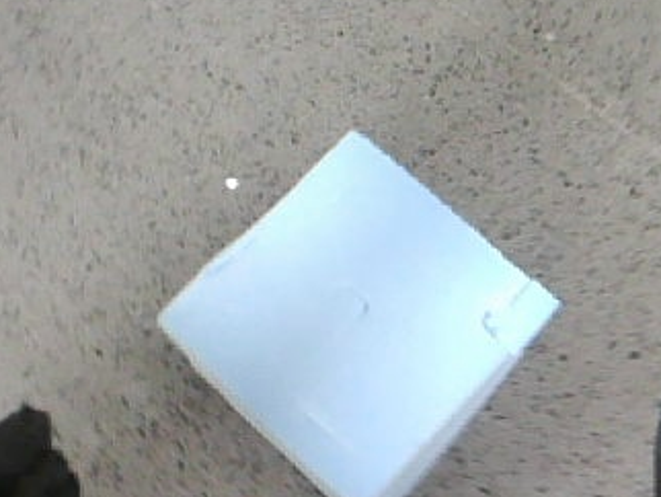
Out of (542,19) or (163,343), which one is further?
(542,19)

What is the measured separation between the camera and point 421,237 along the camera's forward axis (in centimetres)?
21.2

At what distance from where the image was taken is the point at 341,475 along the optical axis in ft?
0.65

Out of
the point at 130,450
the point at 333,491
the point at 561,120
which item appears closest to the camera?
the point at 333,491

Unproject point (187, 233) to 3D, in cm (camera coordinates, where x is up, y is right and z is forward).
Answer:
(0.5, -4.8, 34.0)

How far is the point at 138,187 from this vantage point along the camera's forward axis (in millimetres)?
346

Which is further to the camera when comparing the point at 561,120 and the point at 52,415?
the point at 561,120

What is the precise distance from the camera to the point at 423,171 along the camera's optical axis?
34.5 centimetres

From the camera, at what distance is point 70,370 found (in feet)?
1.07

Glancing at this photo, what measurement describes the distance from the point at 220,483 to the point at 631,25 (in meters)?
0.21

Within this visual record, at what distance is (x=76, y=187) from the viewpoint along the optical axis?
34.7cm

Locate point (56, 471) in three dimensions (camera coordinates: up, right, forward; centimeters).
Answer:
(-2.3, -2.8, 10.4)

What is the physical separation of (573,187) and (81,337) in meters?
0.17

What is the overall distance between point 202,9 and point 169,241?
3.48 inches

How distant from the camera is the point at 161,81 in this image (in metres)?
0.36

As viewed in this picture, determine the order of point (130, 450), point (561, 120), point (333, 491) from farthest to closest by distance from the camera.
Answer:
point (561, 120) → point (130, 450) → point (333, 491)

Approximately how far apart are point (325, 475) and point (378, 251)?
0.05 m

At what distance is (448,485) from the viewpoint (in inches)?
12.23

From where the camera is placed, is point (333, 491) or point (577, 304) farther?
point (577, 304)

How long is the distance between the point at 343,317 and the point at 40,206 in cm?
17.2

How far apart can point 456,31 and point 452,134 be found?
0.132ft

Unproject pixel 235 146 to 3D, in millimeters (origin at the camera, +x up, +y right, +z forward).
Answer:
(35, -33, 350)

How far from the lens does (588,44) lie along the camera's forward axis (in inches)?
14.08
